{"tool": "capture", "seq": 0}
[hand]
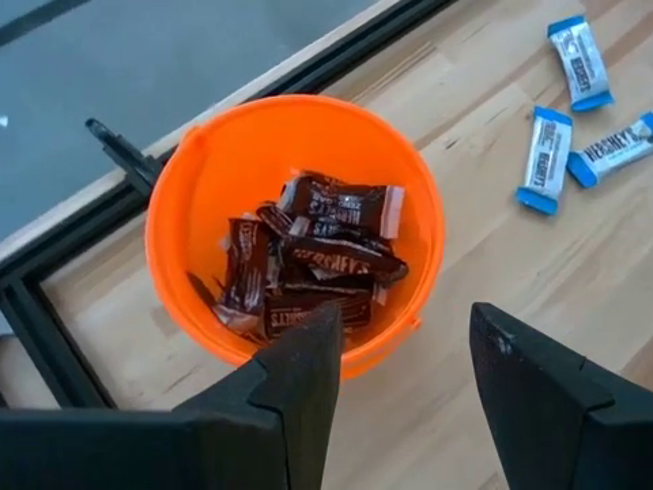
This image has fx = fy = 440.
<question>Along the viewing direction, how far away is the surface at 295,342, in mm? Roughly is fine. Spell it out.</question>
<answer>eighty-one millimetres</answer>
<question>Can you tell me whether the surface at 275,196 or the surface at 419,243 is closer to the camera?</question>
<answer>the surface at 419,243</answer>
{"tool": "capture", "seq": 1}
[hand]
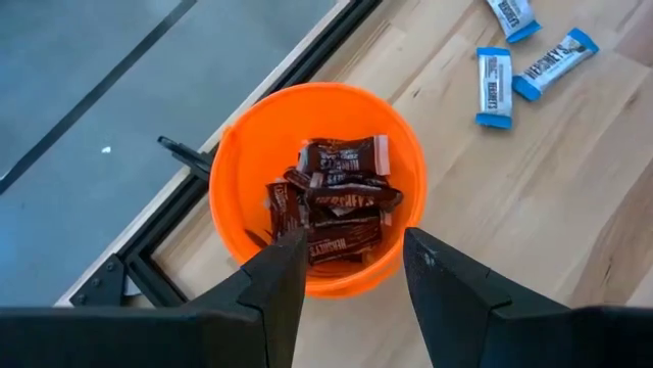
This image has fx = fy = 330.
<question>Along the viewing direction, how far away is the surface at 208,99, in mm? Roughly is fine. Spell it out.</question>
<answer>one thousand four hundred fifty-four millimetres</answer>
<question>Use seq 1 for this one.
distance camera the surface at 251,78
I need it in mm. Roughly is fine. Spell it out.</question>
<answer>one thousand four hundred fifty millimetres</answer>
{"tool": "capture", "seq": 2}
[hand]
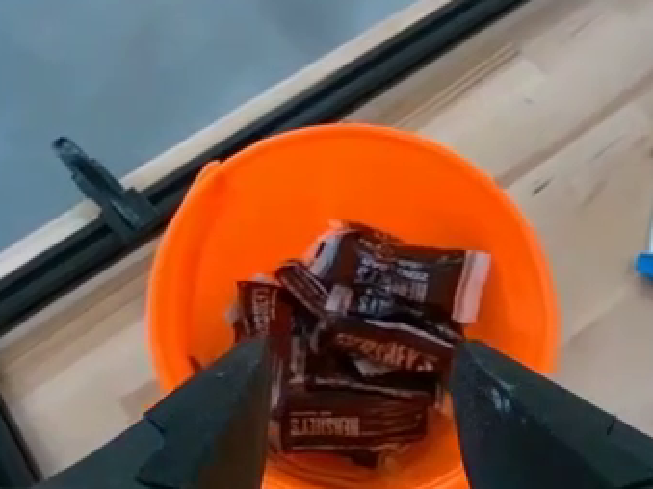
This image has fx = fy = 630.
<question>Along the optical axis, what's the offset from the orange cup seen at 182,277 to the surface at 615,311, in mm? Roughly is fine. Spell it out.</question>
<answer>ninety-three millimetres</answer>
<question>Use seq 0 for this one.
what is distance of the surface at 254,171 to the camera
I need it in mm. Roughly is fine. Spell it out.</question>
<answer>two hundred eighty-two millimetres</answer>
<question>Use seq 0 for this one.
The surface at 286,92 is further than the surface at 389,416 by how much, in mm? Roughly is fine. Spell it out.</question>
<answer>sixty-five millimetres</answer>
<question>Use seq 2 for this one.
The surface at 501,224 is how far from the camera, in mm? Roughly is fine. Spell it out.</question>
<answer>two hundred forty-four millimetres</answer>
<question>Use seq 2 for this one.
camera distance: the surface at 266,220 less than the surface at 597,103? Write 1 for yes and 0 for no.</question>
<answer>1</answer>
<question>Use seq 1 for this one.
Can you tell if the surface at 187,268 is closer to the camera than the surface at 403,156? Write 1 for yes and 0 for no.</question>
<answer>0</answer>
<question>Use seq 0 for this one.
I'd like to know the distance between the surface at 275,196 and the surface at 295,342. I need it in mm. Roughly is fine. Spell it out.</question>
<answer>two hundred twenty-five millimetres</answer>
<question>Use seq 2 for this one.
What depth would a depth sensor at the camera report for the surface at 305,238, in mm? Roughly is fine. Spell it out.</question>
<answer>two hundred ninety-eight millimetres</answer>
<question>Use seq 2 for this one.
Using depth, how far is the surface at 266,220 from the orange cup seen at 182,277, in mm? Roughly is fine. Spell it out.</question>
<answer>fifty-two millimetres</answer>
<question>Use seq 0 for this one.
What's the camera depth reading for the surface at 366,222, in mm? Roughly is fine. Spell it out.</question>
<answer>two hundred sixty-two millimetres</answer>
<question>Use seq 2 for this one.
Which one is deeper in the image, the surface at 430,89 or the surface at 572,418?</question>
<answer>the surface at 430,89</answer>
